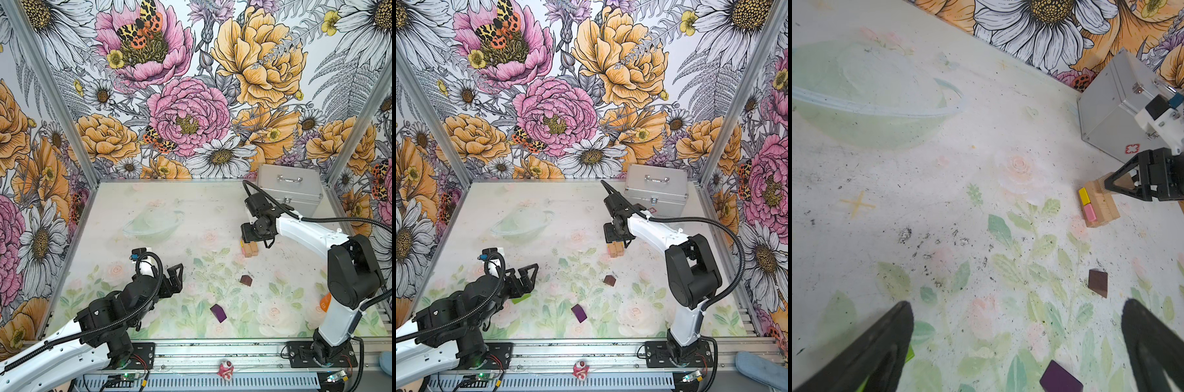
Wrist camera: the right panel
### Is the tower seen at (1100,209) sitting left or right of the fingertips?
Right

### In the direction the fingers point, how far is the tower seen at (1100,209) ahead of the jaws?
0.269 metres

